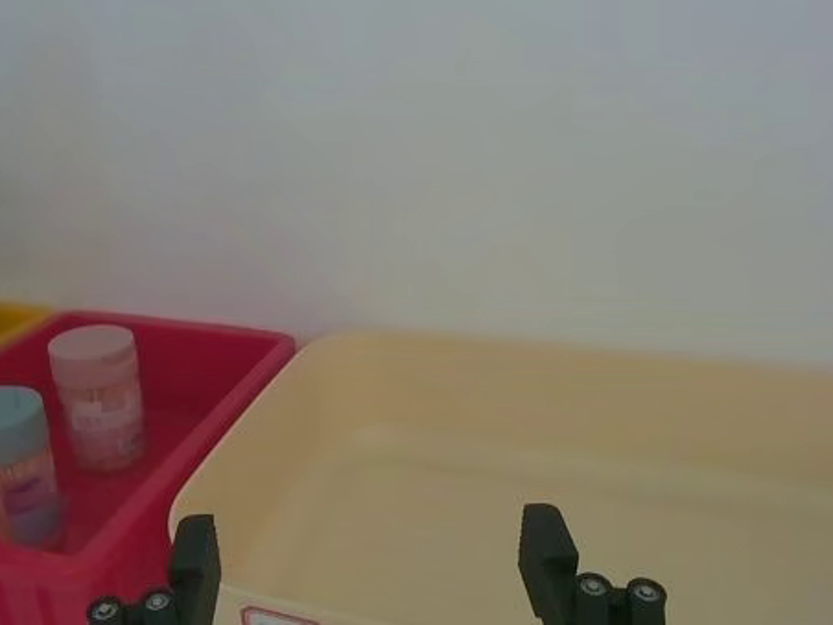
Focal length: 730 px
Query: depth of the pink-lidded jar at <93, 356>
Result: Looks like 16.1 in.
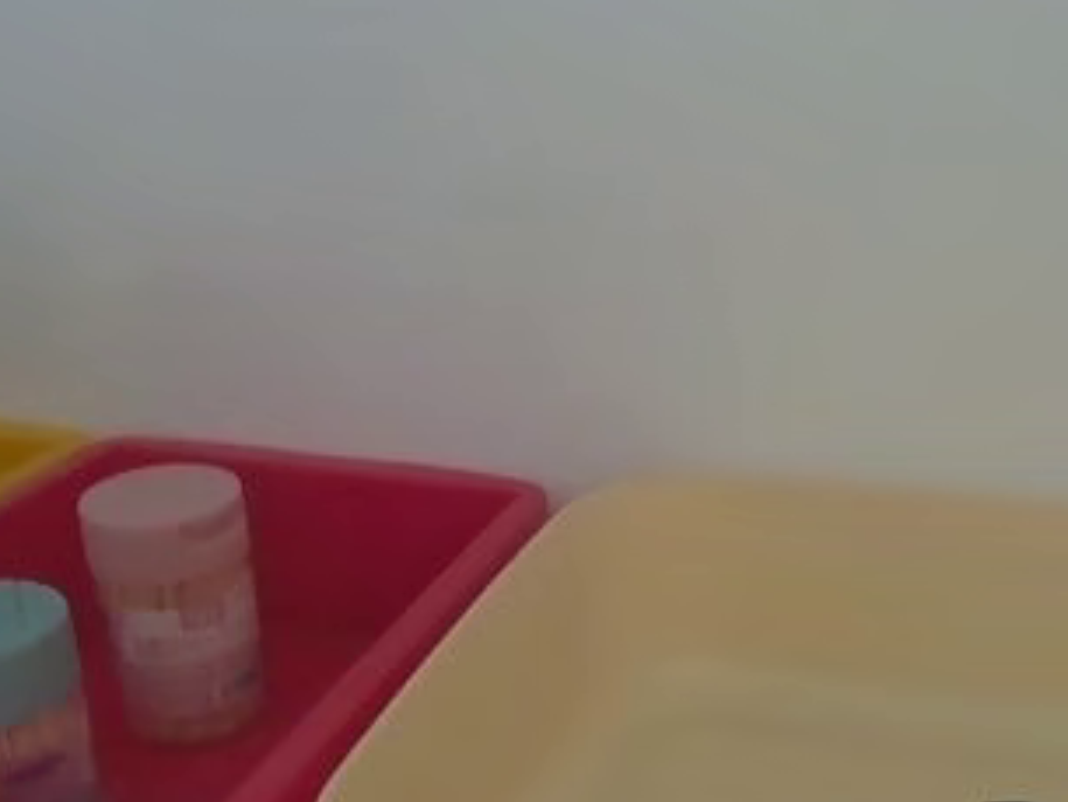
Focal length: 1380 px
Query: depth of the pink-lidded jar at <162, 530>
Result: Looks like 16.1 in.
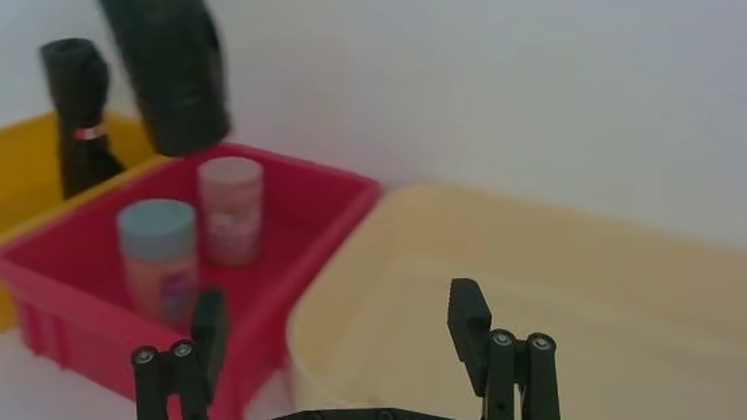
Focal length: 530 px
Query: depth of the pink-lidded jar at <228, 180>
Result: Looks like 15.9 in.
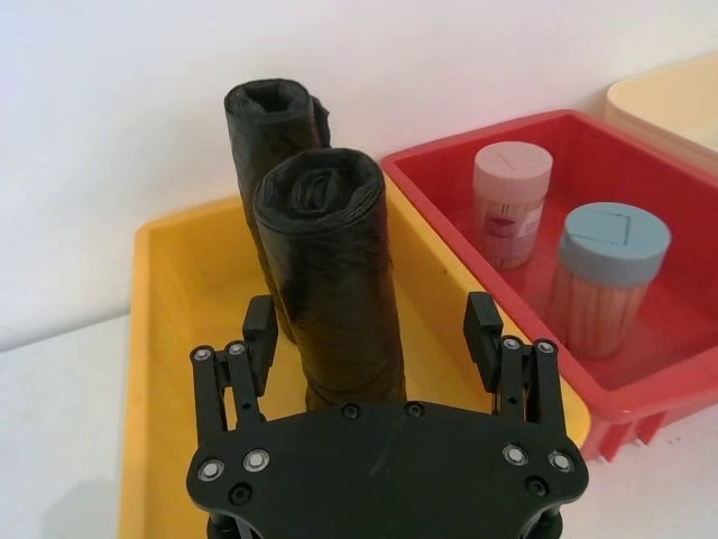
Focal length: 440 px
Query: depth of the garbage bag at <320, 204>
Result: Looks like 5.3 in.
